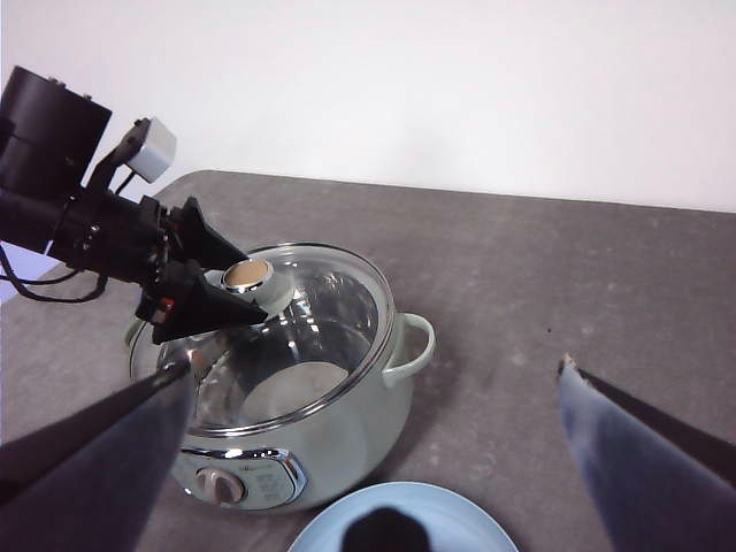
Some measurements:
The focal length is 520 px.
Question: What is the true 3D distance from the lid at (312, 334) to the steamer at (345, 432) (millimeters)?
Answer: Approximately 172 mm.

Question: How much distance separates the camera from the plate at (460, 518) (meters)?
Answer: Approximately 0.430 m.

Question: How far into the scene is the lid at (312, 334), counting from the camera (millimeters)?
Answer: Approximately 569 mm.

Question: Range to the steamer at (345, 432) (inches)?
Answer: Approximately 16.3 in.

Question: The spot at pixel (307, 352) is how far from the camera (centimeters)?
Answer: Approximately 57.7 cm.

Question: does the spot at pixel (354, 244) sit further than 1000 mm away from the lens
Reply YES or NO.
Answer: NO.

